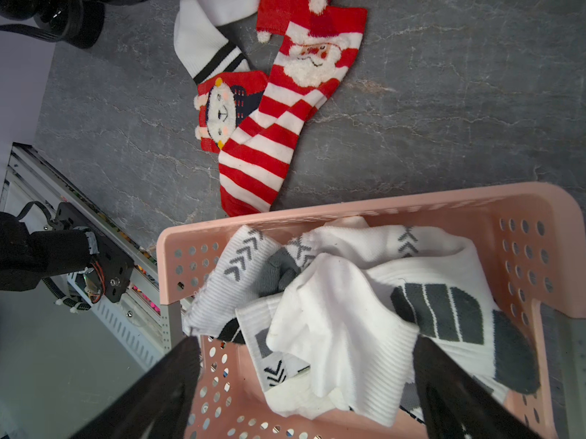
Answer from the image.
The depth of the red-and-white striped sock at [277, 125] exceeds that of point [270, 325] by 5.6 centimeters.
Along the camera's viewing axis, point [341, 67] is 23.5 centimeters out.
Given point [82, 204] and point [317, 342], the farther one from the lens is point [82, 204].
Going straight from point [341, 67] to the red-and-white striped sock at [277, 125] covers 8.1 centimeters.
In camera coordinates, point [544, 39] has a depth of 17.9 centimeters.
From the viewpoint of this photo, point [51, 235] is 36.6 centimeters away.
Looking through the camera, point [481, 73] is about 19.6 centimeters away.
